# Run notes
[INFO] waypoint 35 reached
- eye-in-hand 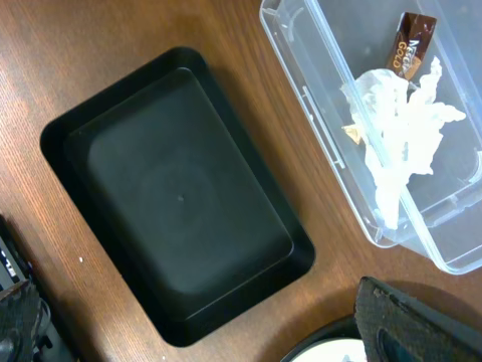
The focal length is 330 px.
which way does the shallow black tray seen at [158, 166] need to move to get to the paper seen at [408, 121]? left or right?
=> right
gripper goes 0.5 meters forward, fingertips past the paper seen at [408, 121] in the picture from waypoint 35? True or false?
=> True
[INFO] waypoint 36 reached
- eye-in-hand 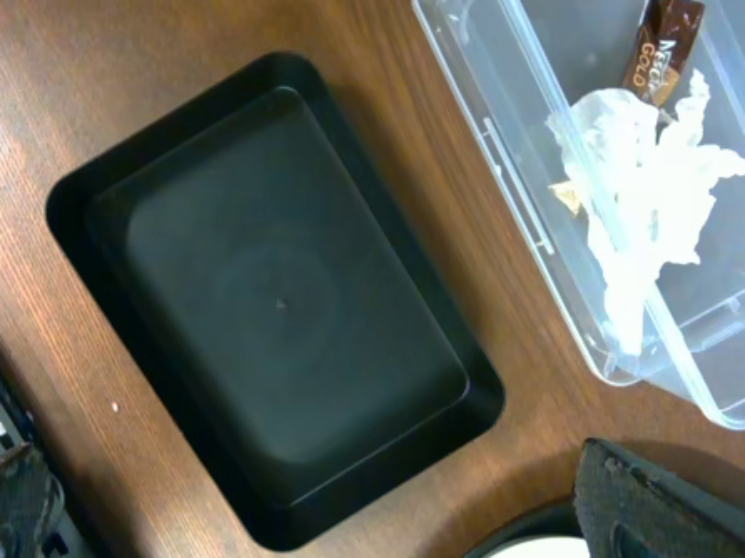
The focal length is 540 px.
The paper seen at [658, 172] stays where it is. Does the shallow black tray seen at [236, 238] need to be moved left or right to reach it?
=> right
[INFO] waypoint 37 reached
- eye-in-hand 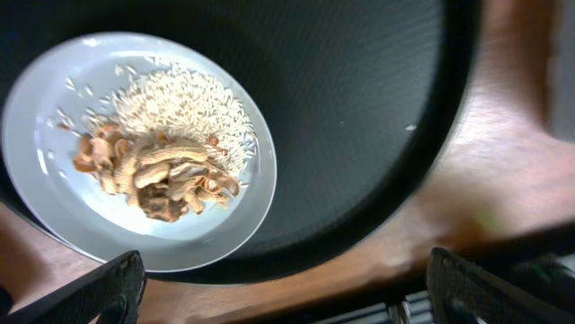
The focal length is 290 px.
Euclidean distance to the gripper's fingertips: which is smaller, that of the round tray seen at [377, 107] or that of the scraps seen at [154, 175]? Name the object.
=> scraps
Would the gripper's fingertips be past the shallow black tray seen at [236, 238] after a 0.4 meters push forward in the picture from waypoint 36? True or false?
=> True
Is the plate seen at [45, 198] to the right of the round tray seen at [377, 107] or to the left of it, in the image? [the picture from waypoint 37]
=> left
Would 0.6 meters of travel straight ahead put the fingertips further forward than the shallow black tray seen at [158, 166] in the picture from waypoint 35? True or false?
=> True
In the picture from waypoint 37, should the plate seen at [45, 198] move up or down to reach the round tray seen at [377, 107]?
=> up
